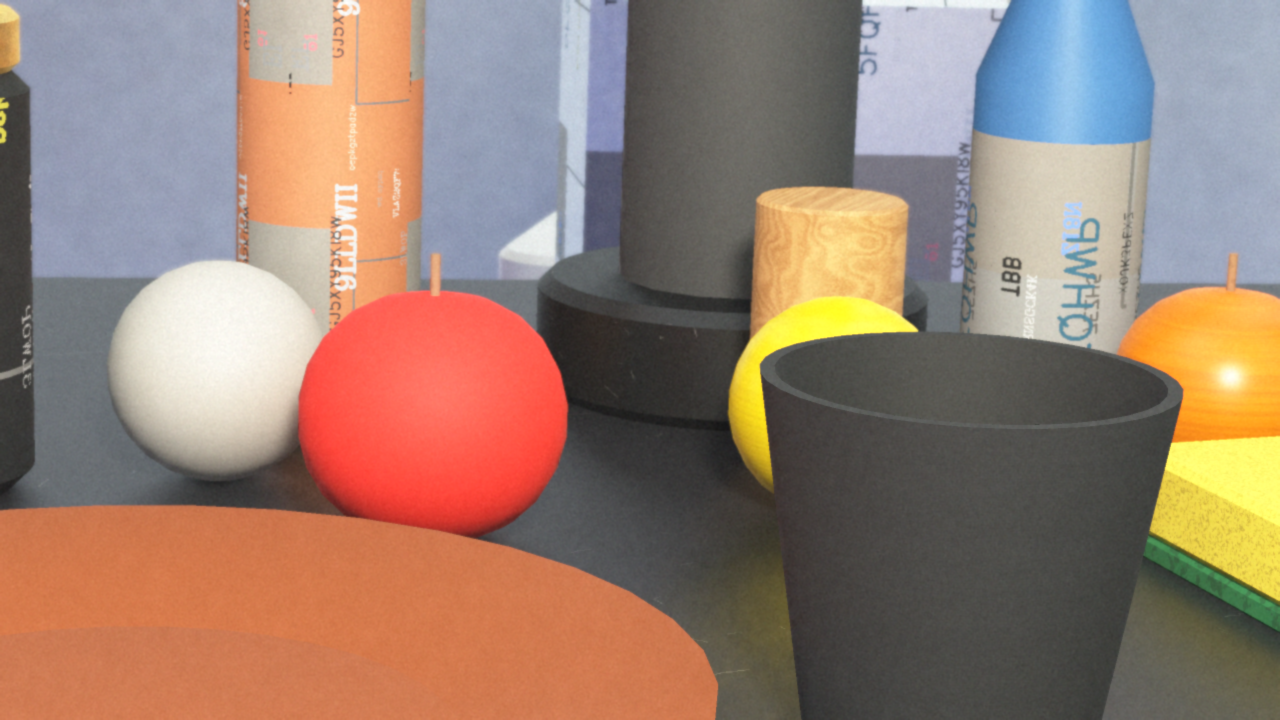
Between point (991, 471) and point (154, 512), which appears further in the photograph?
point (154, 512)

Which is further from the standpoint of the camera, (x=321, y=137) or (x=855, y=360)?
(x=321, y=137)

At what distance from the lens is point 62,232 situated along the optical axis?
3.53m

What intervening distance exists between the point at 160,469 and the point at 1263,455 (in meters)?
0.29

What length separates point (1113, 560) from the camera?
1.757 feet

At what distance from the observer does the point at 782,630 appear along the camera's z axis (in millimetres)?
641

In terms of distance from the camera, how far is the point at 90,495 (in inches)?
28.70

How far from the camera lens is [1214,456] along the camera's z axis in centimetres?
70.0

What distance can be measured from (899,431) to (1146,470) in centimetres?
5.1

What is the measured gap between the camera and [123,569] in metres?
0.63

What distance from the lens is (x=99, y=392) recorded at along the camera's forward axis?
2.748 feet

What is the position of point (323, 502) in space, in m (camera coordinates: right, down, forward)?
(-0.082, 0.037, 0.730)

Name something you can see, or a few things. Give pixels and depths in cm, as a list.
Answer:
- ball (212, 369): 71.6 cm

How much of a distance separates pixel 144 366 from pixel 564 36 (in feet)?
3.96

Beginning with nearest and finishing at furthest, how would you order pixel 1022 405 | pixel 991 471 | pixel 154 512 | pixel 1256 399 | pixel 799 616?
1. pixel 991 471
2. pixel 799 616
3. pixel 1022 405
4. pixel 154 512
5. pixel 1256 399

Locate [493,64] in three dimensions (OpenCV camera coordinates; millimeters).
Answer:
(-175, -353, 3375)

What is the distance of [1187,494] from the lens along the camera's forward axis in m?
0.69

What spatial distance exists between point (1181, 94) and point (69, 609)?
2730 millimetres
